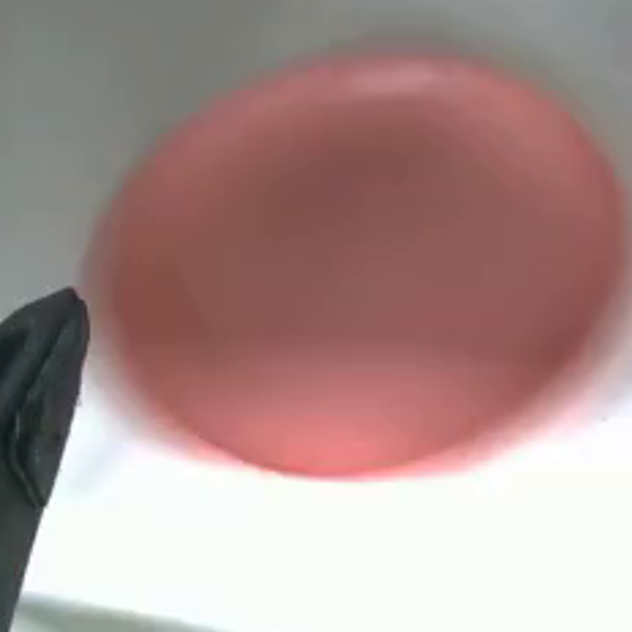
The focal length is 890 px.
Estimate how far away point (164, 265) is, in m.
0.295
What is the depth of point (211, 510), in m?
0.255
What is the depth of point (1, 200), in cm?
33.7
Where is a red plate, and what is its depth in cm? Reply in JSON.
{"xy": [360, 260], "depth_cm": 28.4}
